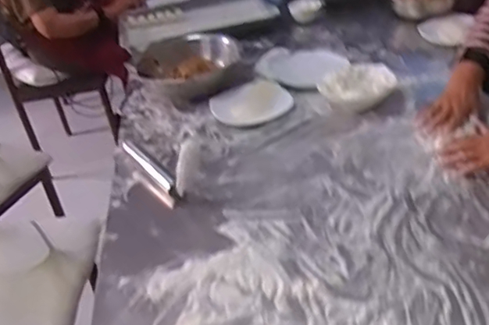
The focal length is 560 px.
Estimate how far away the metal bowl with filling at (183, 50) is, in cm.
142.8
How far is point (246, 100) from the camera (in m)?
1.29
